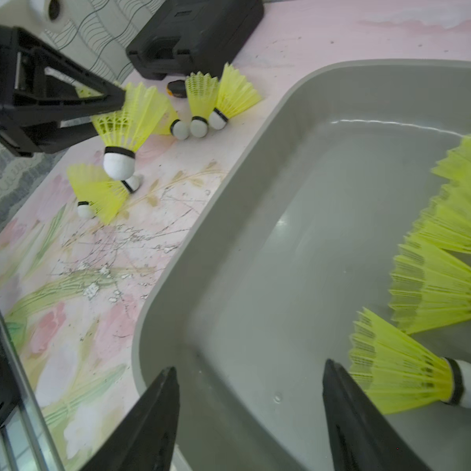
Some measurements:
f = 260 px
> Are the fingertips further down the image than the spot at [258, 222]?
yes
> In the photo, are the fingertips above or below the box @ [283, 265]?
below
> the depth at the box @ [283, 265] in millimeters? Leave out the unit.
267
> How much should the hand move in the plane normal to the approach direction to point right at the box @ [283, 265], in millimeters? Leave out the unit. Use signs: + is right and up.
(+34, -61)
